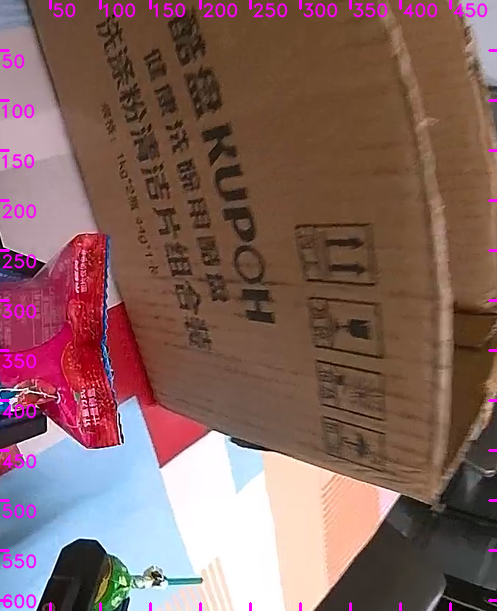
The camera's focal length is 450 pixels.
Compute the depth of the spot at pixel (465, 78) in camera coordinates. The camera is separated from the spot at pixel (465, 78) by 18.8 centimetres.
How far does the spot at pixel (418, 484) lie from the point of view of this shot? The distance from the camera to the spot at pixel (418, 484) is 12.9 centimetres.
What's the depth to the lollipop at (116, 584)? Seen from the camera, the lollipop at (116, 584) lies at a depth of 14.2 centimetres.
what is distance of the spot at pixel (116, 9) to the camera In this image, the depth of the spot at pixel (116, 9) is roughly 12.7 centimetres.
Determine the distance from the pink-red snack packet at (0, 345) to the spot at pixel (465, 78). The real-world distance between the pink-red snack packet at (0, 345) and the spot at pixel (465, 78) is approximately 23.2 centimetres.
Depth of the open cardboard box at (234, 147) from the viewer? Relative to the camera, the open cardboard box at (234, 147) sits at a depth of 12.6 centimetres.
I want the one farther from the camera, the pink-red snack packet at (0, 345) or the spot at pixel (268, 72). Between the pink-red snack packet at (0, 345) and the spot at pixel (268, 72), the more distant from the lens is the spot at pixel (268, 72).
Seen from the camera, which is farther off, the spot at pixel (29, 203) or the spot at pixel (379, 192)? Of the pair the spot at pixel (29, 203) and the spot at pixel (379, 192), the one farther out is the spot at pixel (29, 203).
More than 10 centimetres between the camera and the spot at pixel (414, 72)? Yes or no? Yes.
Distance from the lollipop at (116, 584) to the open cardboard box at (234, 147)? The segment joining the open cardboard box at (234, 147) and the lollipop at (116, 584) has a length of 15.9 centimetres.
